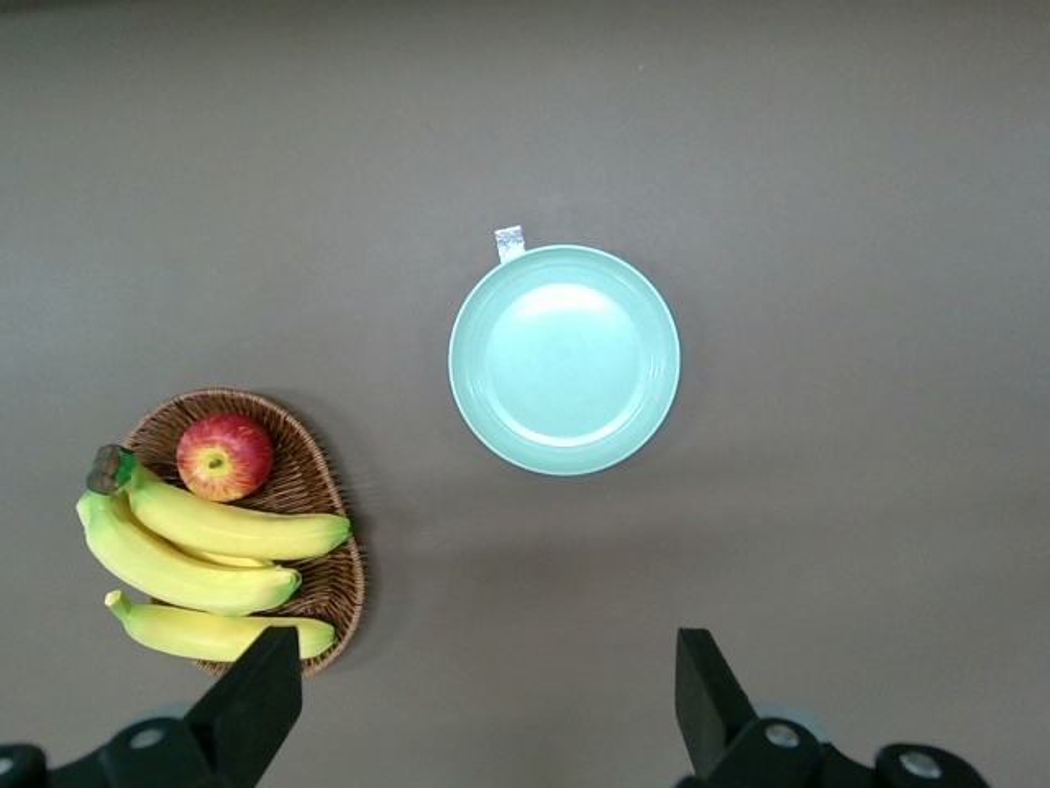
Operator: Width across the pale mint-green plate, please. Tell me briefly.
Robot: Somewhere near 0.197 m.
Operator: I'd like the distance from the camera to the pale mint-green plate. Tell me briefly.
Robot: Estimated at 0.562 m.
